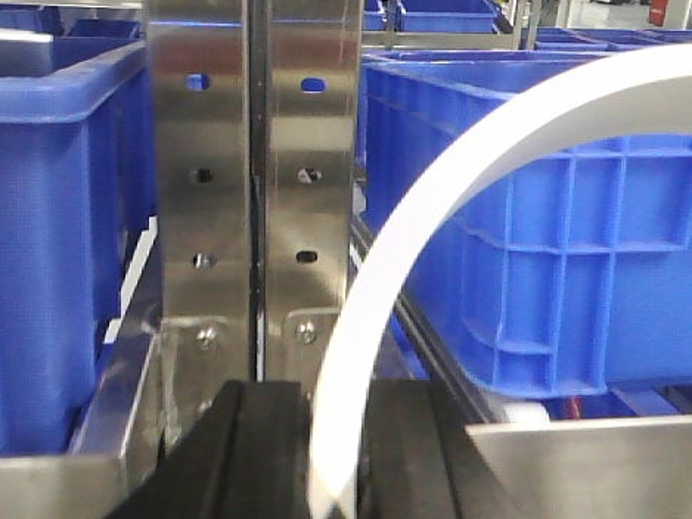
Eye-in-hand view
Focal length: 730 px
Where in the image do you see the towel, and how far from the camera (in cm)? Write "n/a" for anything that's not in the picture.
n/a

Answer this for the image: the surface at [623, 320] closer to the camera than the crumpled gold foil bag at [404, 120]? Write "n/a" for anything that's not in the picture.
n/a

Figure out whether the surface at [624, 376] or the surface at [33, 413] is nearer the camera.
The surface at [33, 413]

Give me the depth of the surface at [487, 476].
8.8 cm

